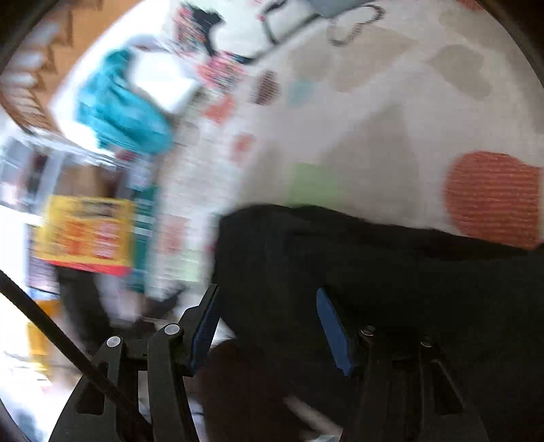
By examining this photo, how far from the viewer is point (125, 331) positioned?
0.150m

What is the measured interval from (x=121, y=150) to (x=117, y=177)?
32.0cm

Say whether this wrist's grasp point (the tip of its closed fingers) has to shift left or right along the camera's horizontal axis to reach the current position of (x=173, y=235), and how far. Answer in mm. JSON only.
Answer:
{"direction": "left", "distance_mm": 223}

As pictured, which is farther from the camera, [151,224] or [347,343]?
[151,224]

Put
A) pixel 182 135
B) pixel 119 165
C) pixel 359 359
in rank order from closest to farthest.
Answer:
pixel 359 359
pixel 182 135
pixel 119 165

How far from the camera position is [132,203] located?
60.4 cm

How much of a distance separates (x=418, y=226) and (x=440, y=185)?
31 millimetres

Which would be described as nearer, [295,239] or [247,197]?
[295,239]

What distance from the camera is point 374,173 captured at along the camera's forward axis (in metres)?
0.135

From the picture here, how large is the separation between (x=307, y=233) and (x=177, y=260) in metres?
0.375

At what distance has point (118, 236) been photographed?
1.807ft

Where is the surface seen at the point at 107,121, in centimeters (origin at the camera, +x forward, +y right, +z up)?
(46.4, -54.1, 37.9)

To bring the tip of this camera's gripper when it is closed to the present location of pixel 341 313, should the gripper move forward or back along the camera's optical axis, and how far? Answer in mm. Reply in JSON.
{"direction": "back", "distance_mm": 38}

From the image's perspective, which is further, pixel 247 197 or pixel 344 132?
pixel 247 197

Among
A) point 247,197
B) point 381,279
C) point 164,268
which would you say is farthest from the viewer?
point 164,268

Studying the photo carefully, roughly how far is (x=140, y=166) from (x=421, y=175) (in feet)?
2.639

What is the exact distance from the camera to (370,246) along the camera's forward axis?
0.361ft

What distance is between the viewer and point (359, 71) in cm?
15.1

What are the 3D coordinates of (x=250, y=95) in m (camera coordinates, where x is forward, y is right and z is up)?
(0.335, -0.036, 0.266)

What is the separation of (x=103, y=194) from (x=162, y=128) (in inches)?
17.91

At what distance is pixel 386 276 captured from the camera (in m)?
0.099

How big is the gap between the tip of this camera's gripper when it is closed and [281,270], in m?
0.033

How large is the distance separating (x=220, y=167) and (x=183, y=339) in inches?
13.77

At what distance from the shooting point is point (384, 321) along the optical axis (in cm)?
9.5

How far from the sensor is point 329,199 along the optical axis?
0.169 meters

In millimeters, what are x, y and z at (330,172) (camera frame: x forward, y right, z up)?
(172, 54, 54)

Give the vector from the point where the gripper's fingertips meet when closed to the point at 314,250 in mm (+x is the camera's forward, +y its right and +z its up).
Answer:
(10, 30, 26)
